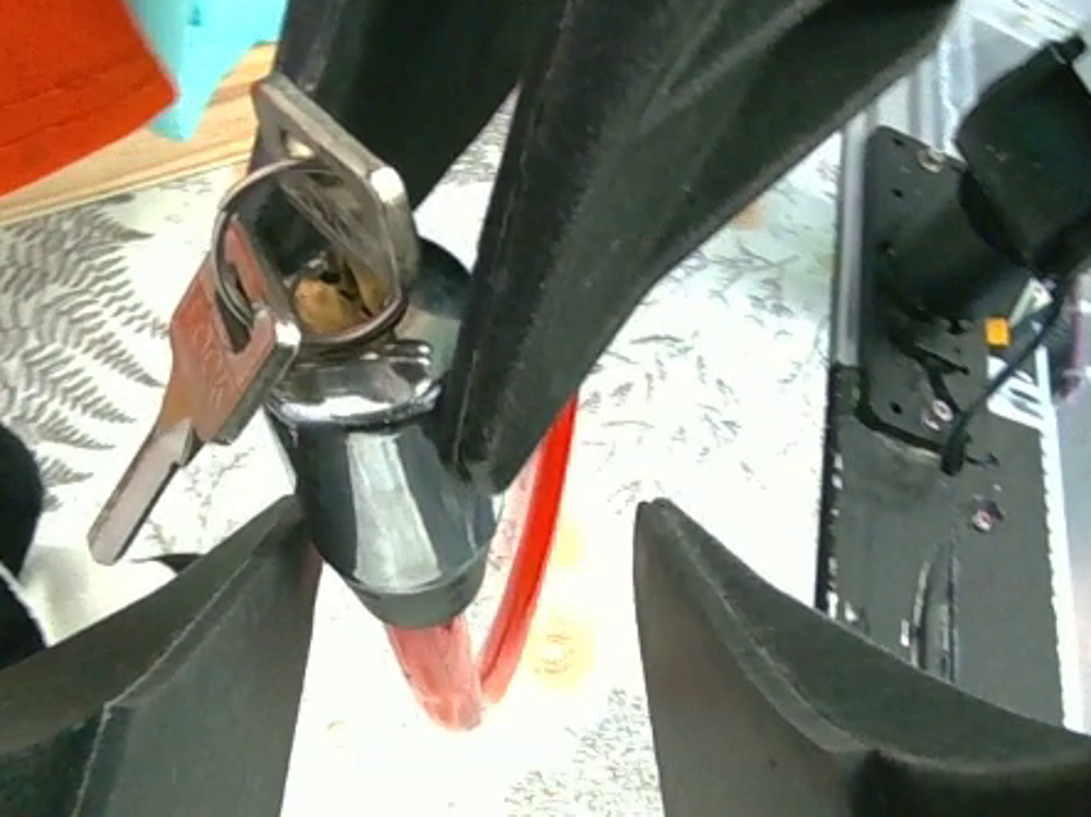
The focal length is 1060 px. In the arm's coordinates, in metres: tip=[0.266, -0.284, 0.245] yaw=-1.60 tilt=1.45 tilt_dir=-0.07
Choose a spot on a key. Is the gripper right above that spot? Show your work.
Key: pixel (222, 370)
Where the gripper would land: (477, 513)
Error right in the picture ≈ -0.039 m
Error up in the picture ≈ -0.010 m (as if seen from straight overhead; perspective puts the point's pixel above the landing spot)
Picture right, in the arm's axes = (cos(yaw), sin(yaw)) = (cos(-1.60), sin(-1.60)) = (-0.029, -1.000)
Picture up, in the arm's axes = (-sin(yaw), cos(yaw)) = (1.000, -0.029)
Move = error right × picture right + error up × picture up = -0.039 × (-0.029, -1.000) + (-0.010) × (1.000, -0.029) = (-0.009, 0.039) m
New position = tip + move = (0.266, -0.284) + (-0.009, 0.039) = (0.257, -0.245) m
Distance to move = √((-0.009)² + 0.039²) = 0.040 m
Lined up (within 0.02 m)? 0.040 ≥ 0.02, so no
